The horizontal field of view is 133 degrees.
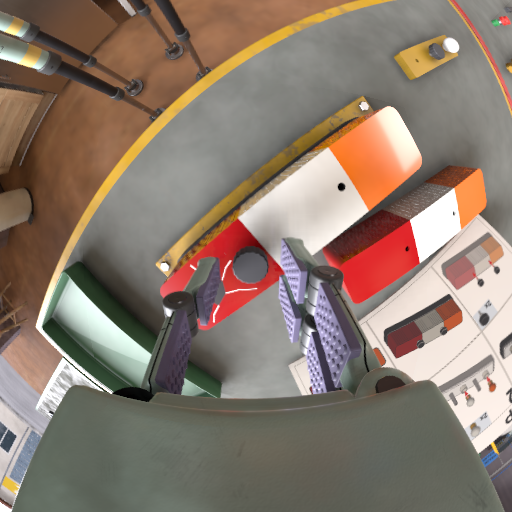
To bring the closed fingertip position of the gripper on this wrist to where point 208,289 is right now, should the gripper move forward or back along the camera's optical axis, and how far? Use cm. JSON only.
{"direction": "back", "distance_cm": 2.1}

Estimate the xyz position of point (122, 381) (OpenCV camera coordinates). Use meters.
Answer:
(-0.282, 0.265, 0.351)

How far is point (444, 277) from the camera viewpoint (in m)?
0.24

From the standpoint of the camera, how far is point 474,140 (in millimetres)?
193

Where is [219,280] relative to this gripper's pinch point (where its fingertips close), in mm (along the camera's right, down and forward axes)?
(-20, 0, 12)

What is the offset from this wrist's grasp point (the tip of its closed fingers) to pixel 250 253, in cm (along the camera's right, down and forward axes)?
(0.0, -1.7, 1.5)

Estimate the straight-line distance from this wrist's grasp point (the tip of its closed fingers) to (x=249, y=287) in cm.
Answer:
4.6

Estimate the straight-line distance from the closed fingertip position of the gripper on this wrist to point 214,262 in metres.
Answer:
0.03

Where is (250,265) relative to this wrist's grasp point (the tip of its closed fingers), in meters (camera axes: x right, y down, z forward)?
(0.000, -0.009, 0.018)

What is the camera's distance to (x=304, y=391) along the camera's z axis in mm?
292

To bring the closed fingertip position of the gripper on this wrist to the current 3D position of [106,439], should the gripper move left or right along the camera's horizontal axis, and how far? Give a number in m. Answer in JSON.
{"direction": "left", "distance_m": 0.022}

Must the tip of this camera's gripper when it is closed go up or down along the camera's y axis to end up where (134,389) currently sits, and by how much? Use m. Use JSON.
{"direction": "down", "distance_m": 0.020}

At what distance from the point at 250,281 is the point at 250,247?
0.02 metres

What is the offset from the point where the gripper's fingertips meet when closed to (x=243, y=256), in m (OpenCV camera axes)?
(-0.005, -0.015, 0.015)

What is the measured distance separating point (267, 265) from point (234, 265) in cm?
2.2

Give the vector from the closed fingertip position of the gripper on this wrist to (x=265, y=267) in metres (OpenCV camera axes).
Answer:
(0.010, -0.008, 0.019)

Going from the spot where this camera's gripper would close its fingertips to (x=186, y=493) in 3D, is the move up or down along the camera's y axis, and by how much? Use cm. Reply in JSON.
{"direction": "down", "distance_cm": 1.8}

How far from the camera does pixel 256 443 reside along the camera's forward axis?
26mm

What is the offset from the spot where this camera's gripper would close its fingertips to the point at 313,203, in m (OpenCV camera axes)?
(0.044, -0.053, 0.021)
